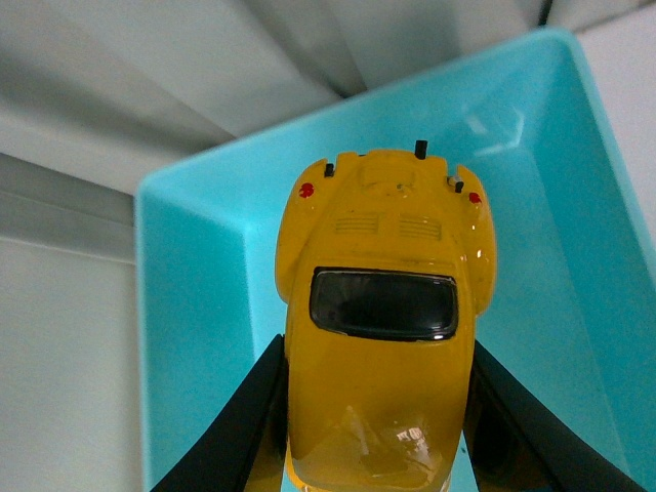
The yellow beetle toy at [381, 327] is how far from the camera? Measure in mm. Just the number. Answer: 73
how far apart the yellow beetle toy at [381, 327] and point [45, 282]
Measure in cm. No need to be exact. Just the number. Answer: 32
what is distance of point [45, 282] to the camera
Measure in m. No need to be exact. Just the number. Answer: 0.30
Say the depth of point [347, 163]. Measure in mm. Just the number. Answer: 87
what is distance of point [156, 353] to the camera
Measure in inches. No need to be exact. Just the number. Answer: 9
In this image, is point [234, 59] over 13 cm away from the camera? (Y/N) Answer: Y
